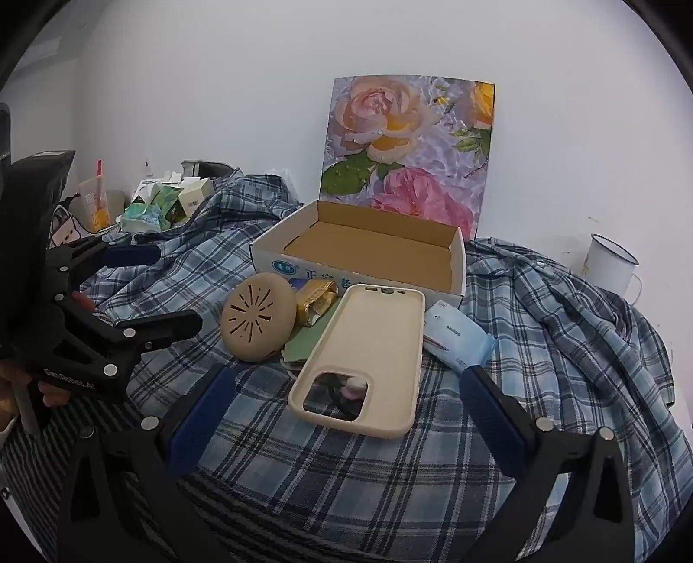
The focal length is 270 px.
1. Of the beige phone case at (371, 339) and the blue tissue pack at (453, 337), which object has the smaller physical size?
blue tissue pack
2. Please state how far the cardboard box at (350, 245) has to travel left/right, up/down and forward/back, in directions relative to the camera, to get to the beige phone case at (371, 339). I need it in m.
right: 0.013, then down: 0.100, then back: 0.186
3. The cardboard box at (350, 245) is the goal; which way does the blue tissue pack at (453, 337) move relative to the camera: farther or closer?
farther
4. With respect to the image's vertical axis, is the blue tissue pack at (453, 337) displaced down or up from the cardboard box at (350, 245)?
down
